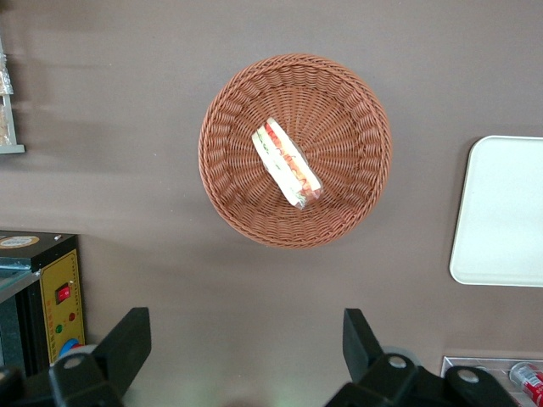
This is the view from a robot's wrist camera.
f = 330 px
> how far left right up down to get on the sandwich
Answer in cm.
That's 3.2 cm to the right and 6.5 cm up.
> which direction should the robot hand go, and how much, to face the basket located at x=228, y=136 straight on
Answer in cm.
Move 5.9 cm to the left and 10.4 cm up to align with the basket.
> What's the forward offset of the basket from the fingertips along the tool axis in cm?
39.6 cm from the fingertips.
